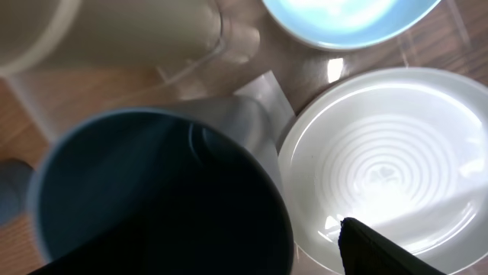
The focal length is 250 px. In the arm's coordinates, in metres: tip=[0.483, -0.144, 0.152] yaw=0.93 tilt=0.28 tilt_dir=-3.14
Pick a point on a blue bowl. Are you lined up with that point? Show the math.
Blue bowl: at (341, 25)
Spot straight below the gripper: (270, 139)
Gap right in the picture ≈ 0.052 m
Gap up in the picture ≈ 0.095 m
Picture right, in the arm's axes = (cos(yaw), sin(yaw)) = (cos(0.93), sin(0.93)) = (0.598, 0.802)
Picture up, in the arm's axes = (-sin(yaw), cos(yaw)) = (-0.802, 0.598)
Move = gap right * picture right + gap up * picture up = 0.052 * (0.598, 0.802) + 0.095 * (-0.802, 0.598) = (-0.045, 0.099) m
Goal = tip + move = (0.483, -0.144) + (-0.045, 0.099) = (0.438, -0.045) m
Length of the move = sqrt((-0.045)^2 + 0.099^2) = 0.109 m
Lined up (within 0.02 m)? 0.109 >= 0.02, so no
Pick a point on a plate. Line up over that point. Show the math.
Plate: at (383, 153)
Spot straight below the gripper: (270, 139)
Gap right in the picture ≈ 0.099 m
Gap up in the picture ≈ -0.005 m
Picture right, in the arm's axes = (cos(yaw), sin(yaw)) = (cos(0.93), sin(0.93)) = (0.598, 0.802)
Picture up, in the arm's axes = (-sin(yaw), cos(yaw)) = (-0.802, 0.598)
Move = gap right * picture right + gap up * picture up = 0.099 * (0.598, 0.802) + (-0.005) * (-0.802, 0.598) = (0.063, 0.076) m
Goal = tip + move = (0.483, -0.144) + (0.063, 0.076) = (0.546, -0.068) m
Length of the move = sqrt(0.063^2 + 0.076^2) = 0.099 m
Lined up before moving (within 0.02 m)? 0.099 >= 0.02, so no
